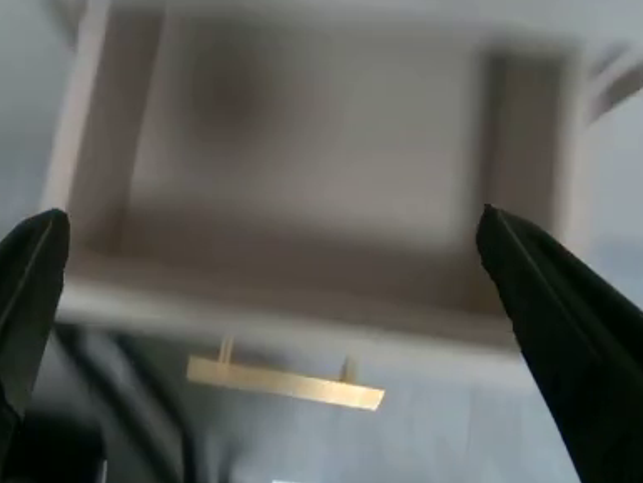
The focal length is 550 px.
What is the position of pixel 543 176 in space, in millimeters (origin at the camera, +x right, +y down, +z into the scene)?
(136, -41, 365)

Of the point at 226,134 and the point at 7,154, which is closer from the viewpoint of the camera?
the point at 226,134

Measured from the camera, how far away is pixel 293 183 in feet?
1.487

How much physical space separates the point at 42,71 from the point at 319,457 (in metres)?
0.646

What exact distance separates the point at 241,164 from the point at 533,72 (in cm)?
22.5

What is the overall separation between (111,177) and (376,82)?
8.98 inches

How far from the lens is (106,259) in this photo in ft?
1.332

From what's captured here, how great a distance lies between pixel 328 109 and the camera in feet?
1.501

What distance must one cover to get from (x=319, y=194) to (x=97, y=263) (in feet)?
0.607

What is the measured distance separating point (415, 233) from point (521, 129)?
109 millimetres

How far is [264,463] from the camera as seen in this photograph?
0.812m

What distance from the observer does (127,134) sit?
16.08 inches

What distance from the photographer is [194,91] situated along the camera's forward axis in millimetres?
448

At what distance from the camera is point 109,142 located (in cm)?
36.6

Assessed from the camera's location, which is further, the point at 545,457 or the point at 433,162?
the point at 545,457

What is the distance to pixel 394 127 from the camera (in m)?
0.460

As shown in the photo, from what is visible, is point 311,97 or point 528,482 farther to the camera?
point 528,482

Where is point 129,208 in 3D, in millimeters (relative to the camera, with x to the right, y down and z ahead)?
(-161, -28, 440)

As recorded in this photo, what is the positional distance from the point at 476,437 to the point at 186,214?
2.006 ft

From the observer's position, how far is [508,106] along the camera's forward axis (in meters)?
0.444

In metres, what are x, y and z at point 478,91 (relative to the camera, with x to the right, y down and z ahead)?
(0.124, -0.122, 0.463)
